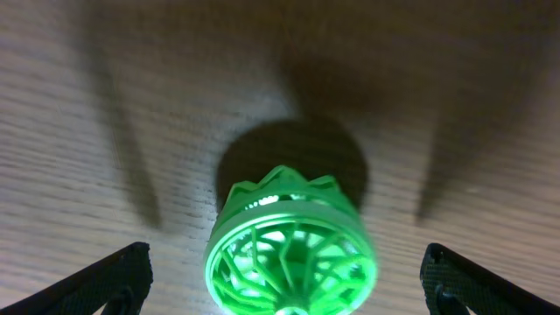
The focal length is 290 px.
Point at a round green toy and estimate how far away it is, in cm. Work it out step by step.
Location: (290, 255)
Edges: (210, 240), (368, 240)
Span in the image = 368 − 210 = 158 px
Real span ≈ 4.2 cm
Distance from the camera = focal length × real span ÷ span in the image = 290 × 4.2 ÷ 158 = 7.7 cm
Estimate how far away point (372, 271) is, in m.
0.080
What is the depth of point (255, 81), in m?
0.079
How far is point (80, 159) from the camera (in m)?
0.090
